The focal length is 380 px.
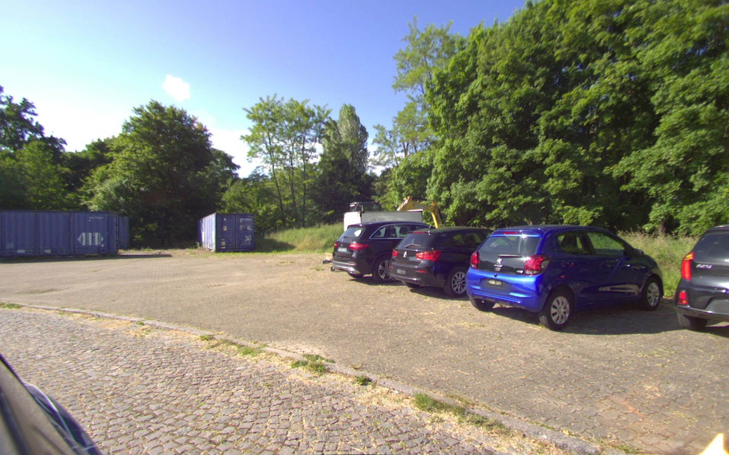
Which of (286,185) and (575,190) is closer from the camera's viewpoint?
(575,190)

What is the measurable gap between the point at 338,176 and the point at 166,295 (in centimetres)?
3362

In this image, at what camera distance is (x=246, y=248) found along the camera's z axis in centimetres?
2556

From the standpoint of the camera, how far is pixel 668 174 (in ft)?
51.2

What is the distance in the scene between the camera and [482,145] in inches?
892

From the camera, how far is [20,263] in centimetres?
1970

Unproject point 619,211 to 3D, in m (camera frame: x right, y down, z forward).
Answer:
(12.51, -0.69, 18.18)

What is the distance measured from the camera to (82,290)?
10.7 m

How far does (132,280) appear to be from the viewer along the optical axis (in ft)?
42.3

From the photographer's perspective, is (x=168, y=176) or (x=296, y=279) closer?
(x=296, y=279)

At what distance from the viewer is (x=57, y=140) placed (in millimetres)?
62412

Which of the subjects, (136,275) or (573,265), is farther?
(136,275)

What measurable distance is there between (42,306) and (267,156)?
34295 millimetres

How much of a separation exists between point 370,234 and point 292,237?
1921 cm

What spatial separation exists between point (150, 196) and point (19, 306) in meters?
29.8

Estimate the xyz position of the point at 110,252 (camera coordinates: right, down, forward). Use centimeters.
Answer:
(-1449, 149, 2209)

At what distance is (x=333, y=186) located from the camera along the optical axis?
1631 inches

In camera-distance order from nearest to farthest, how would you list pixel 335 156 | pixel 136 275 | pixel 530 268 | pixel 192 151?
pixel 530 268, pixel 136 275, pixel 192 151, pixel 335 156

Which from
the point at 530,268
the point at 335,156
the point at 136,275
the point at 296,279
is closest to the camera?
the point at 530,268

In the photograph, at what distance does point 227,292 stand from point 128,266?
35.0ft

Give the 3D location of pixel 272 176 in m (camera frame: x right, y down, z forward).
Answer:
(-9.30, -5.17, 40.67)

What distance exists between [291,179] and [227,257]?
24485 mm

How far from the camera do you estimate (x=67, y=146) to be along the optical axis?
223 feet
